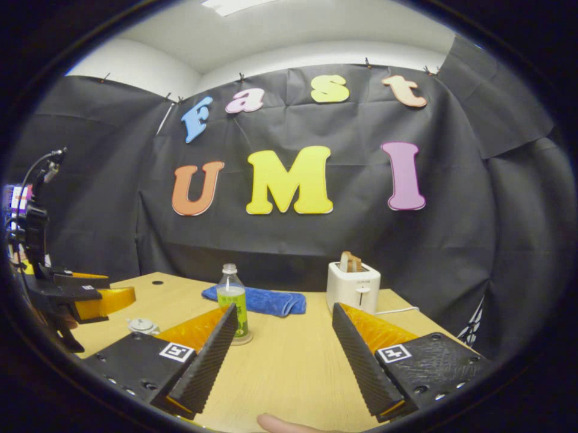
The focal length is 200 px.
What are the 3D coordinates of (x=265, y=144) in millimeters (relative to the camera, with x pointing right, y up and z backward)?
(-106, 377, -828)

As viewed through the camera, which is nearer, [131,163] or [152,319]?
[152,319]

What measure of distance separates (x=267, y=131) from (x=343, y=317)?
2.999 feet

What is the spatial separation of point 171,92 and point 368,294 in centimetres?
206.2

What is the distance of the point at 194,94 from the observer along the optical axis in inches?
45.47

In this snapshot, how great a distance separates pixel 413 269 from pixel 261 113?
1065 mm

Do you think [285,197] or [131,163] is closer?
[285,197]

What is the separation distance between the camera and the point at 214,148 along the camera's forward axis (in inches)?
36.21

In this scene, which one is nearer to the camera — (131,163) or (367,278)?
(367,278)

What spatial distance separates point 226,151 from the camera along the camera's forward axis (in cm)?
89.1

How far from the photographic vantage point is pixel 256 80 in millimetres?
951

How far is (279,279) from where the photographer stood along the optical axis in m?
0.742

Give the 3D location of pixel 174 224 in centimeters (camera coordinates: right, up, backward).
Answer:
(-61.6, -4.2, -91.1)

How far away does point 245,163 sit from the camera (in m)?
0.843

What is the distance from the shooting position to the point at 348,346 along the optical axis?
91 mm

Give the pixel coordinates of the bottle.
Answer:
(234, 300)

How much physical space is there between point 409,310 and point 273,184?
734 millimetres

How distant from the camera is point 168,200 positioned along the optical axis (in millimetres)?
955
